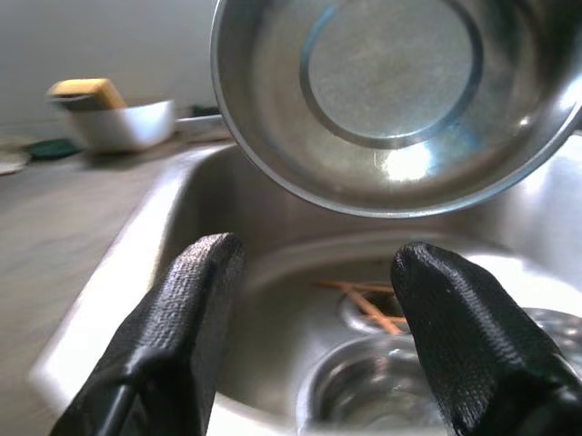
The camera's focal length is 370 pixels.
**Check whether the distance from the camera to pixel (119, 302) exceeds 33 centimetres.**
no

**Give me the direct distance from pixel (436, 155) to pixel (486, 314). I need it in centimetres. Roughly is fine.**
About 16 centimetres.

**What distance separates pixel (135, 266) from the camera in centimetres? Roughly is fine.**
Somewhere near 21 centimetres.

